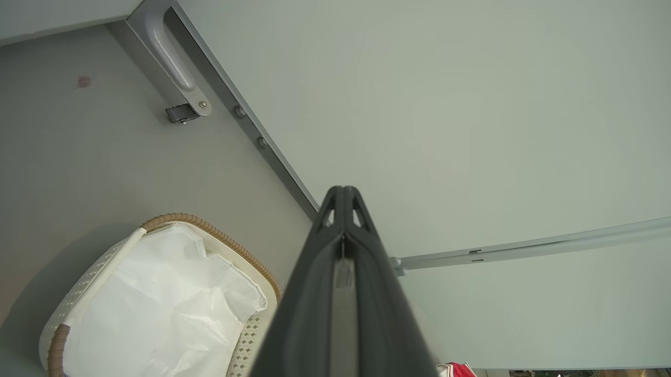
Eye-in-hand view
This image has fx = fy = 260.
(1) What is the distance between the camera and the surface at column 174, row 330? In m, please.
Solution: The depth is 0.387 m.
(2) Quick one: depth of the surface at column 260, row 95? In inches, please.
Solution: It's 24.1 in away.
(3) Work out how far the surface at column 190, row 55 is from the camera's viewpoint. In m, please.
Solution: Approximately 0.608 m.
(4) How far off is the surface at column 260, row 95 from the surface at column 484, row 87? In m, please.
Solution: That's roughly 0.488 m.
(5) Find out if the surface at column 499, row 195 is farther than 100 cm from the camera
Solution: Nope.
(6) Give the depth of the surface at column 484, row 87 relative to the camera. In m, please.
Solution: Depth: 0.501 m.
